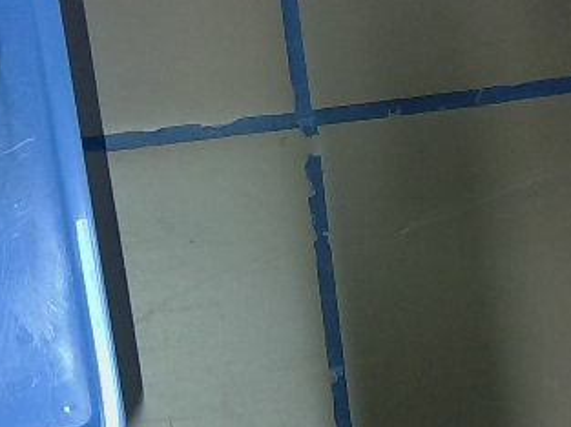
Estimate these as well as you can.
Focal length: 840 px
Query: Let me know the depth of pixel 234,30. I need it in meters. Answer in JSON.
Result: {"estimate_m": 0.503}
Query: the depth at pixel 64,53 in meters? Answer in JSON.
Result: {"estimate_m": 0.482}
Query: Depth reading at pixel 83,243 in meters? Answer in JSON.
Result: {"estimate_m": 0.490}
